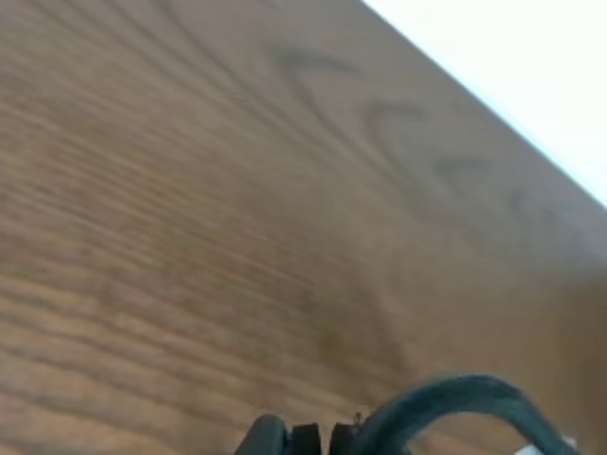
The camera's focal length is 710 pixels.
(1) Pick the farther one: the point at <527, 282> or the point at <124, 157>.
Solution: the point at <527, 282>
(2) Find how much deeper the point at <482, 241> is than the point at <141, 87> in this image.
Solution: approximately 0.260 m
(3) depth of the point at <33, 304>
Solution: approximately 0.285 m
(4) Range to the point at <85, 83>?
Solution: approximately 0.328 m
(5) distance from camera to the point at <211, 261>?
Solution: approximately 0.364 m
